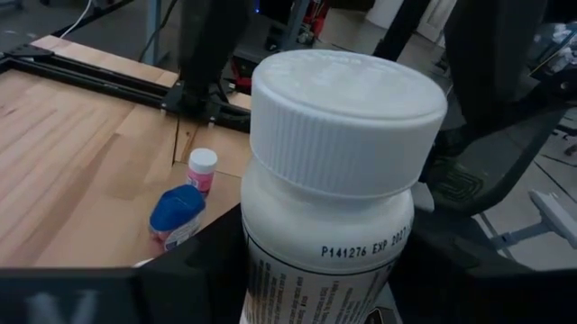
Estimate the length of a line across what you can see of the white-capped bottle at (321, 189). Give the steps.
True size ≈ 4.5 cm
Endpoints: (243, 182), (411, 199)
Size in pixels = √((411 - 243)² + (199 - 182)²) = 169 px
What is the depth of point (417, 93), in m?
0.065
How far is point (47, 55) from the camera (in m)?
0.643
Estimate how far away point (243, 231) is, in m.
0.082
